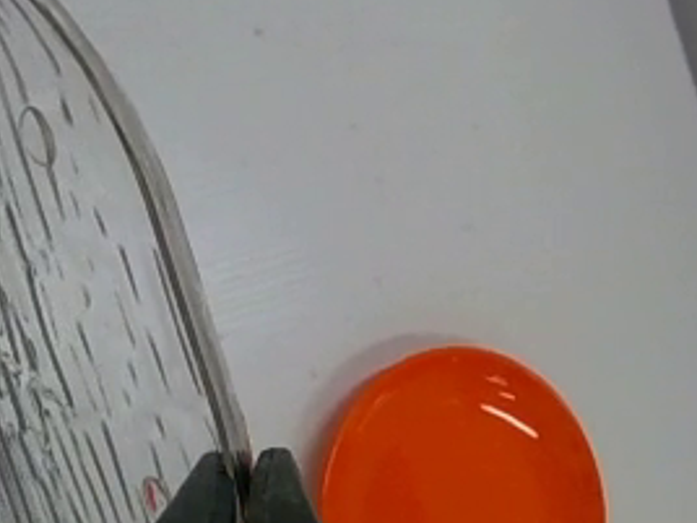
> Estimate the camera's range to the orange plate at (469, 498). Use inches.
18.0 in
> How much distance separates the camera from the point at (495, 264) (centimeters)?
50.0 cm
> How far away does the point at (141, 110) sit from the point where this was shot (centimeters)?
42.7 cm
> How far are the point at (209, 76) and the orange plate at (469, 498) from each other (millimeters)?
217 mm
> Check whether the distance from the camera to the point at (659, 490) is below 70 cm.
yep
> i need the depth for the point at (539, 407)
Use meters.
0.478 m
